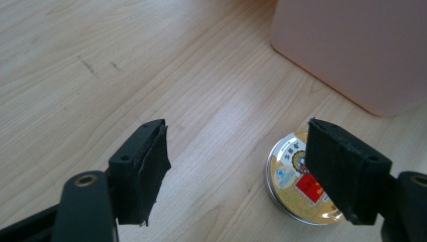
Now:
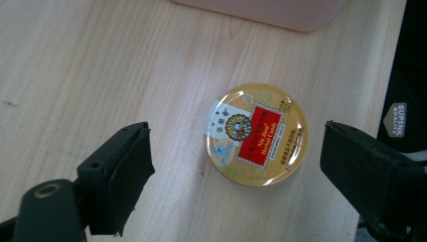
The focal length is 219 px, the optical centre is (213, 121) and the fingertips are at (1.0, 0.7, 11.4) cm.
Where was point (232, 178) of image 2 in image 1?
[284, 202]
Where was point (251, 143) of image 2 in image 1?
[310, 179]
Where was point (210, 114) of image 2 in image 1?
[283, 141]
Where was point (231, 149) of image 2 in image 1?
[291, 177]
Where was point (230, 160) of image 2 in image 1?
[287, 186]
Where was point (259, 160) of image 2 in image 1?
[313, 197]
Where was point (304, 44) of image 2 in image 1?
[370, 124]
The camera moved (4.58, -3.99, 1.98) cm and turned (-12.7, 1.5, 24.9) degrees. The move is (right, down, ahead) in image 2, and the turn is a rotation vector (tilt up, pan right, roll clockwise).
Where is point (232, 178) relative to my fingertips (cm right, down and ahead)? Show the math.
In image 1: (284, 202)
Lens distortion: small
Corrected for the turn = (284, 202) rotated by (12.7, -1.5, -24.9) degrees = (291, 117)
Shift in y = 117 - 178 = -61 px
Pixels from centre = 117 - 121 = -4 px
Depth = (focal length × move down - pixels from centre × move ahead) / shift = (219 × (-3.99) - (-4) × 1.98) / (-61) = (-873.81 - (-7.92)) / (-61) = -865.89 / (-61) = 14.2 cm
Right of the camera = (x - centre x) × depth / focal length = (232 - 213) × 14.2 / 219 = 1.2 cm
Down from the camera = (y - centre y) × depth / focal length = (178 - 121) × 14.2 / 219 = 3.7 cm
Offset = (right, down, depth) - fingertips = (1.2, 3.7, 14.2) - (1.0, 0.7, 11.4) = (0.2, 3.0, 2.8) cm
Between the fingers? no
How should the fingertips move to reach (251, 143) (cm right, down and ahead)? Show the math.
In image 1: (310, 179)
Lens distortion: small
Corrected for the turn = (310, 179) rotated by (12.7, -1.5, -24.9) degrees = (307, 87)
Shift in x = 307 - 251 = 56 px
Pixels from centre = 307 - 213 = 94 px
Depth = (focal length × move right - pixels from centre × move ahead) / shift = (219 × 4.58 - 94 × 1.98) / 56 = (1003.02 - 186.12) / 56 = 816.9 / 56 = 14.6 cm
Right of the camera = (x - centre x) × depth / focal length = (251 - 213) × 14.6 / 219 = 2.5 cm
Down from the camera = (y - centre y) × depth / focal length = (143 - 121) × 14.6 / 219 = 1.5 cm
Offset = (right, down, depth) - fingertips = (2.5, 1.5, 14.6) - (1.0, 0.7, 11.4) = (1.5, 0.8, 3.2) cm
Between the fingers? no
